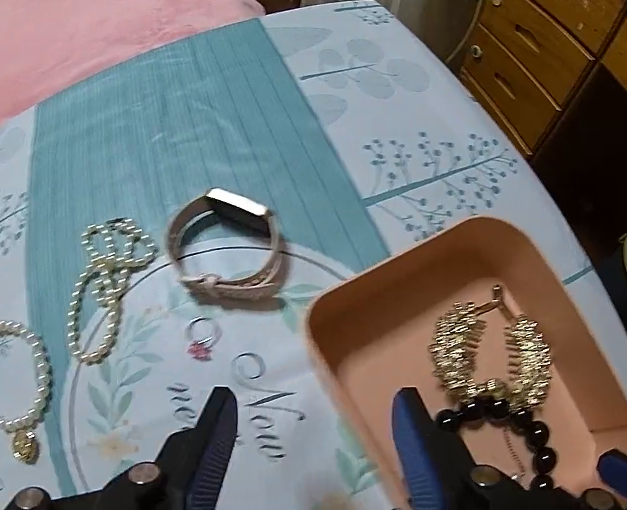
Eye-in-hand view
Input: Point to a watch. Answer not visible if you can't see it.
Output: <227, 247>
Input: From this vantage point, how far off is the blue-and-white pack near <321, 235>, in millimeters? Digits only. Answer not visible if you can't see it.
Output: not visible
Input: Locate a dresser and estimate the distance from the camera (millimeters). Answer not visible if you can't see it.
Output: <605, 51>, 524 mm
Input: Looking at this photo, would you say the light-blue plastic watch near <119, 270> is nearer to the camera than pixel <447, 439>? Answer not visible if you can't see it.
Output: not visible
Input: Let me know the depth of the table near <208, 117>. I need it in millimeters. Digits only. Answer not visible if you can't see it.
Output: 285
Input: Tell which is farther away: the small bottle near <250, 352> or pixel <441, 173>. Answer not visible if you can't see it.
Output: not visible
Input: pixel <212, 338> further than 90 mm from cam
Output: Yes.
